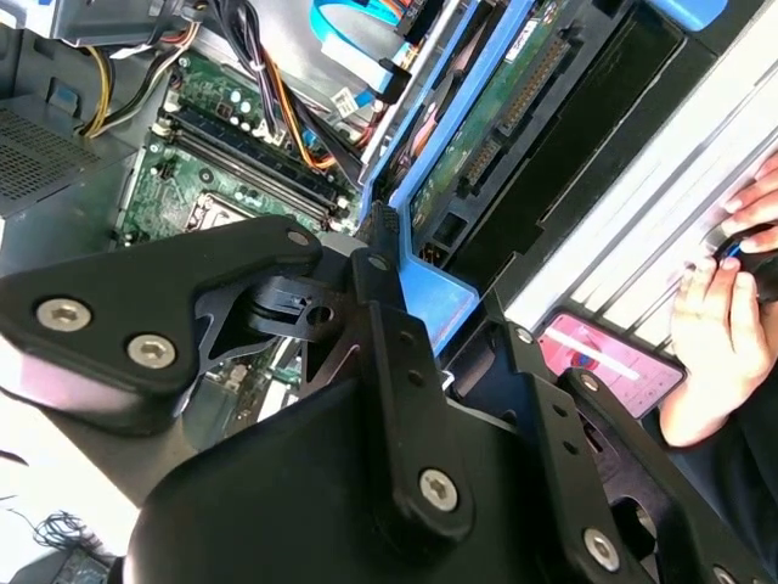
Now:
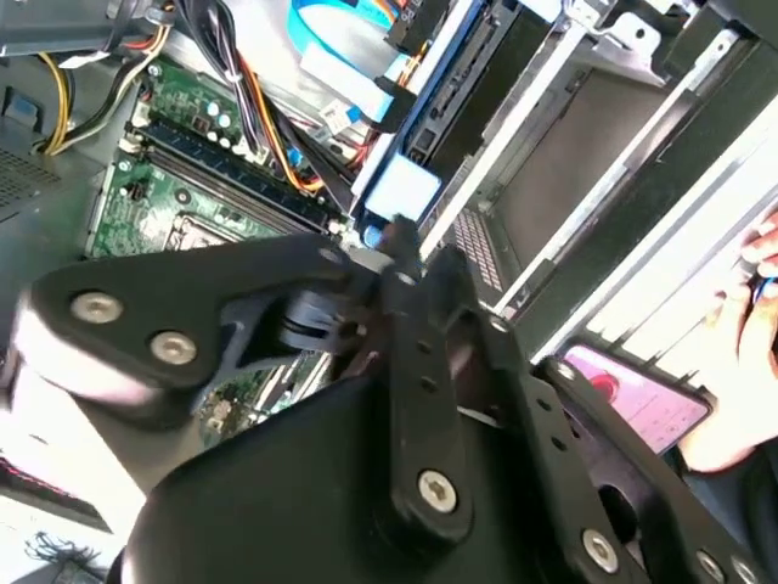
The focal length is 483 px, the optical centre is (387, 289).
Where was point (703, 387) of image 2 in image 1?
[676, 356]
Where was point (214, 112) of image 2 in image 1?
[236, 99]
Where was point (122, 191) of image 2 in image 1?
[152, 171]
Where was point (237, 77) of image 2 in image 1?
[261, 66]
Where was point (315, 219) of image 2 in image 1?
[325, 195]
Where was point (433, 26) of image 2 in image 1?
[430, 22]
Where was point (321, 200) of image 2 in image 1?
[330, 178]
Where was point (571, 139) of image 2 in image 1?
hidden
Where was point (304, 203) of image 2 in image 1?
[315, 181]
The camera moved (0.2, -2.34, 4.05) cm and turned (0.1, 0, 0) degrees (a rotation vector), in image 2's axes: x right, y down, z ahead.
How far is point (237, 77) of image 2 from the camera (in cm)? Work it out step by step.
In image 1: (261, 66)
Lens distortion: small
With the camera's turn undone = (261, 66) rotated by (-0.1, 0, 0) degrees = (261, 67)
Parallax in x = 261 − 237 = 24 px
Pixels from centre = 261 − 387 = -126 px
Depth = (focal length × move right − pixels from centre × move ahead) / parallax = (483 × 0.2 − (-126) × 4.05) / 24 = (96.6 − (-510.3)) / 24 = 606.9 / 24 = 25.3 cm
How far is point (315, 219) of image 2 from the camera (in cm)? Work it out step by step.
In image 1: (325, 195)
Lens distortion: small
With the camera's turn undone = (325, 195) rotated by (-0.1, 0, 0) degrees = (325, 196)
Parallax in y = 196 − 219 = -23 px
Pixels from centre = 196 − 289 = -93 px
Depth = (focal length × move down − pixels from centre × move ahead) / parallax = (483 × (-2.34) − (-93) × 4.05) / (-23) = (-1130.22 − (-376.65)) / (-23) = -753.57 / (-23) = 32.8 cm
